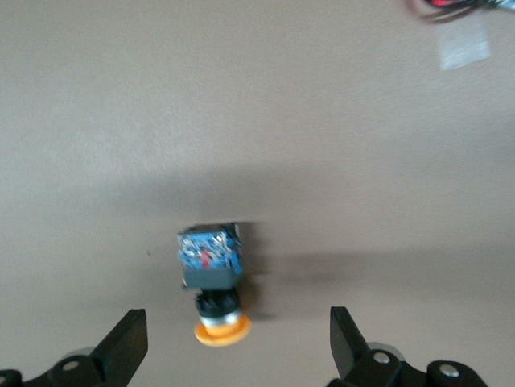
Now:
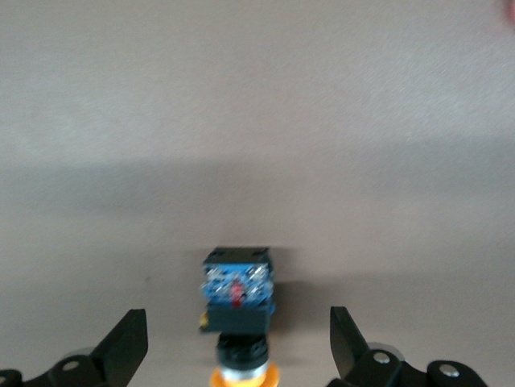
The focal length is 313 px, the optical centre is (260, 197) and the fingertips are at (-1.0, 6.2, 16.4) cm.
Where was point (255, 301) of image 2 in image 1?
[220, 262]
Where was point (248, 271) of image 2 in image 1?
[211, 239]
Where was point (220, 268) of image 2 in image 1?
[189, 237]
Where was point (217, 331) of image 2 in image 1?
[193, 288]
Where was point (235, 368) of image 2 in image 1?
[209, 316]
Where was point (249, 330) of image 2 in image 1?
[218, 286]
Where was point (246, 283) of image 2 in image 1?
[211, 248]
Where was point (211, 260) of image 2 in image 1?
[183, 232]
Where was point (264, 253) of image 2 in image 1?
[228, 226]
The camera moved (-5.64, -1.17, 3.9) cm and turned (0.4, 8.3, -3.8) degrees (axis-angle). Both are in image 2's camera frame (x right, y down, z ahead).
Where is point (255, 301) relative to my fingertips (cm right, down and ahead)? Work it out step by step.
In image 1: (220, 262)
Lens distortion: small
Corrected for the turn = (220, 262) rotated by (-0.4, -8.3, 3.8) degrees = (168, 262)
Shift in x = 168 - 255 = -87 px
Pixels from centre = 168 - 260 = -92 px
Depth = (focal length * move right - pixels from centre * move ahead) / shift = (313 * (-5.64) - (-92) * 3.9) / (-87) = (-1765.32 - (-358.8)) / (-87) = -1406.52 / (-87) = 16.2 cm
Right of the camera = (x - centre x) * depth / focal length = (255 - 260) * 16.2 / 313 = -0.3 cm
Down from the camera = (y - centre y) * depth / focal length = (301 - 197) * 16.2 / 313 = 5.4 cm
Offset = (right, down, depth) - fingertips = (-0.3, 5.4, 16.2) - (-1.0, 6.2, 16.4) = (0.7, -0.8, -0.2) cm
If I closed now, would that point be between the fingertips? yes
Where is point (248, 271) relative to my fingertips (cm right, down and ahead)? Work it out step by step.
In image 1: (211, 239)
Lens distortion: small
Corrected for the turn = (211, 239) rotated by (-0.4, -8.3, 3.8) degrees = (160, 238)
Shift in x = 160 - 248 = -88 px
Pixels from centre = 160 - 260 = -100 px
Depth = (focal length * move right - pixels from centre * move ahead) / shift = (313 * (-5.64) - (-100) * 3.9) / (-88) = (-1765.32 - (-390)) / (-88) = -1375.32 / (-88) = 15.6 cm
Right of the camera = (x - centre x) * depth / focal length = (248 - 260) * 15.6 / 313 = -0.6 cm
Down from the camera = (y - centre y) * depth / focal length = (271 - 197) * 15.6 / 313 = 3.7 cm
Offset = (right, down, depth) - fingertips = (-0.6, 3.7, 15.6) - (-1.0, 6.2, 16.4) = (0.4, -2.5, -0.8) cm
If I closed now, would that point be between the fingertips? no
